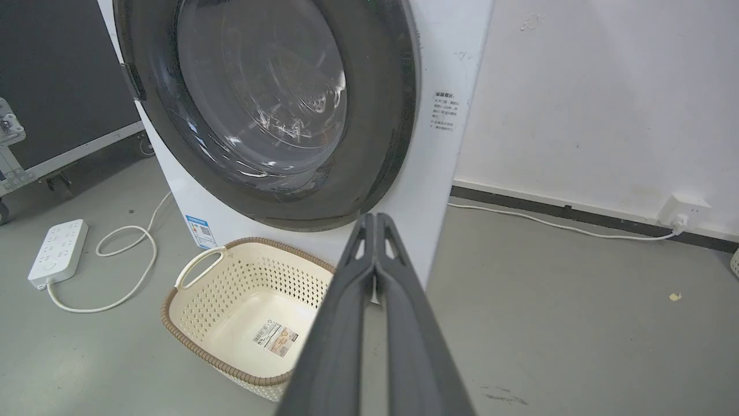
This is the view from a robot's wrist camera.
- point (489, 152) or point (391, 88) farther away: point (489, 152)
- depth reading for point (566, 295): 70.1cm
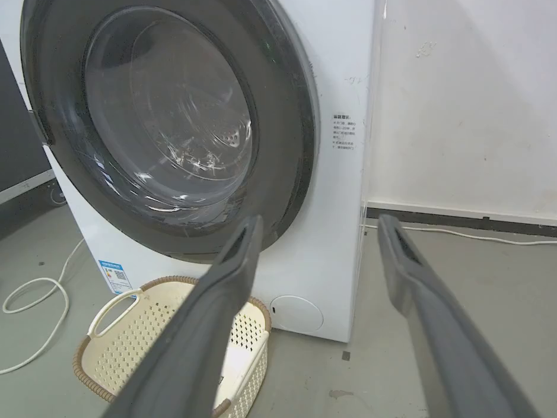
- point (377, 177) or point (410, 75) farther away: point (377, 177)
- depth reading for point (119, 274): 73.5cm
